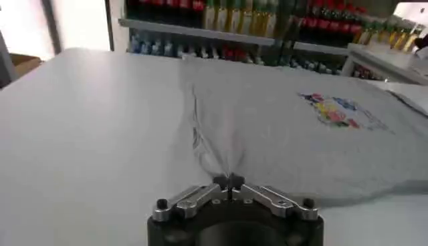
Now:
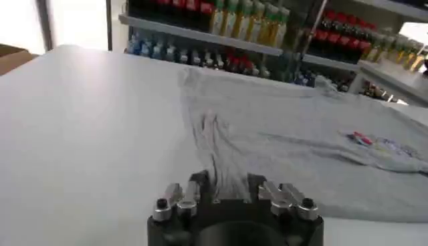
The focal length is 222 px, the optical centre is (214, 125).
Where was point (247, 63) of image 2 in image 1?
[241, 55]
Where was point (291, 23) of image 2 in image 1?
[280, 13]
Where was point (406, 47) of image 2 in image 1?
[398, 28]
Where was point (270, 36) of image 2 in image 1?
[261, 27]
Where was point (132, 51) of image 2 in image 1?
[133, 51]
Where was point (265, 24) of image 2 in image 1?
[256, 16]
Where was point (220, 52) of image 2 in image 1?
[215, 46]
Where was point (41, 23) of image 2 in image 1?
[49, 31]
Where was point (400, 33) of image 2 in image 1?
[394, 13]
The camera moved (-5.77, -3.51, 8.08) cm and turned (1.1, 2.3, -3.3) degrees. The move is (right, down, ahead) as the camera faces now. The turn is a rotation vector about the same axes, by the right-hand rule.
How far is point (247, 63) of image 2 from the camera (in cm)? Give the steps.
Match in image 1: (241, 55)
Lens distortion: small
Without the rotation = (241, 55) rotated by (-1.1, -2.3, 3.3) degrees = (236, 61)
Shift in x = 236 − 247 = -11 px
Pixels from centre = 236 − 214 = 22 px
Depth = (focal length × move right − pixels from centre × move ahead) ÷ shift = (222 × (-5.77) − 22 × 8.08) ÷ (-11) = (-1280.94 − 177.76) ÷ (-11) = -1458.7 ÷ (-11) = 132.6 cm
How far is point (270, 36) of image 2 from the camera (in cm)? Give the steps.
Match in image 1: (261, 27)
Lens distortion: small
Without the rotation = (261, 27) rotated by (-1.1, -2.3, 3.3) degrees = (257, 35)
Shift in x = 257 − 270 = -13 px
Pixels from centre = 257 − 214 = 43 px
Depth = (focal length × move right − pixels from centre × move ahead) ÷ shift = (222 × (-5.77) − 43 × 8.08) ÷ (-13) = (-1280.94 − 347.44) ÷ (-13) = -1628.38 ÷ (-13) = 125.3 cm
